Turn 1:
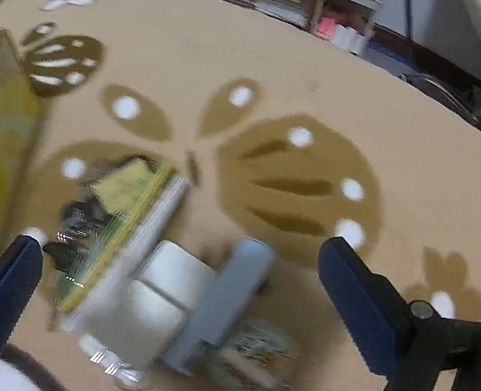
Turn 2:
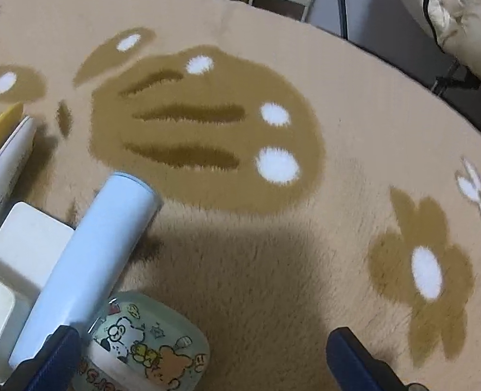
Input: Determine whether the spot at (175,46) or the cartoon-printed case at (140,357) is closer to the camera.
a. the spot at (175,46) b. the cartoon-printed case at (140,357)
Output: b.
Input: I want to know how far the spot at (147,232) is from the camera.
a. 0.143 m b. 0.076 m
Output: a.
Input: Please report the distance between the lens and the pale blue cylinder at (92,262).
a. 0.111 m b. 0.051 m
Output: a.
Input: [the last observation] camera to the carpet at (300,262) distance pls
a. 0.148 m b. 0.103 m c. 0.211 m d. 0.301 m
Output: a.
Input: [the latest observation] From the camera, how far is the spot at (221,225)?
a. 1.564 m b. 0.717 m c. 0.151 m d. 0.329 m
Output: c.
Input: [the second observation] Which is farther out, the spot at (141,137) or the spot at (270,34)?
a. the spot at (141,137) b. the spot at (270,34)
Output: b.
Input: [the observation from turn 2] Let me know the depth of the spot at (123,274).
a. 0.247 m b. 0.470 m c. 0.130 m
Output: c.
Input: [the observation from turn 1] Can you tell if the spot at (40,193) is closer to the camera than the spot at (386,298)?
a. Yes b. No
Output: b.
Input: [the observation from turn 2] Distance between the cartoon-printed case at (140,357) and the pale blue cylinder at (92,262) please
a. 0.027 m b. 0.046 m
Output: b.
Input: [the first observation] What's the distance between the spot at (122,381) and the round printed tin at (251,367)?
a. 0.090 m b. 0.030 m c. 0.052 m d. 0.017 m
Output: a.
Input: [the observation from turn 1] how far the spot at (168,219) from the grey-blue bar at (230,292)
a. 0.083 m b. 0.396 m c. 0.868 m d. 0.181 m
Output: a.
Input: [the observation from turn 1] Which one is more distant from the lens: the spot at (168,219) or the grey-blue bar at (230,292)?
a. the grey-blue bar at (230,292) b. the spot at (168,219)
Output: b.
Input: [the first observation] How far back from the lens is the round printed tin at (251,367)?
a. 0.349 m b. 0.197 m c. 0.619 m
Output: b.
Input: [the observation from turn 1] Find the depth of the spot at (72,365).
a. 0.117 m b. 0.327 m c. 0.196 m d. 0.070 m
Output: c.
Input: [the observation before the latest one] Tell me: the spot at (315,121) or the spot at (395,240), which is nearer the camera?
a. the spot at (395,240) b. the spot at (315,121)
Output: a.
